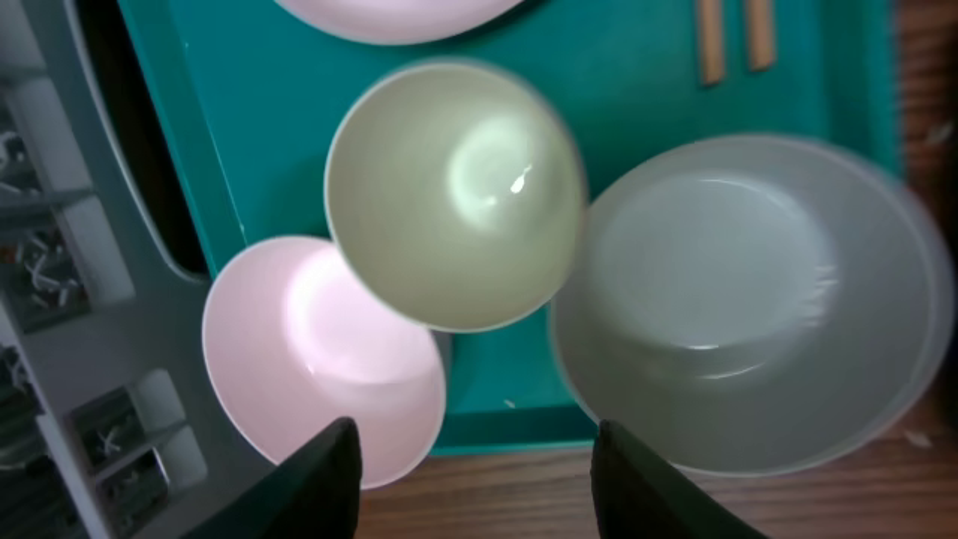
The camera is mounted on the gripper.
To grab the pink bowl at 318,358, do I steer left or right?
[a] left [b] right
a
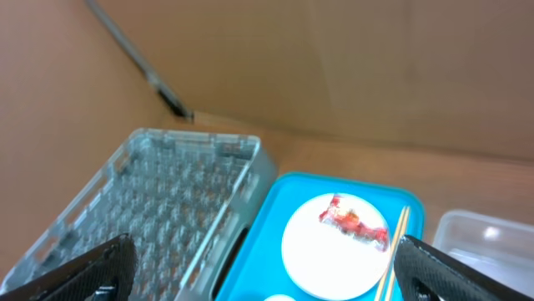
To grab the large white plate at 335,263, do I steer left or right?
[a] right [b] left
a
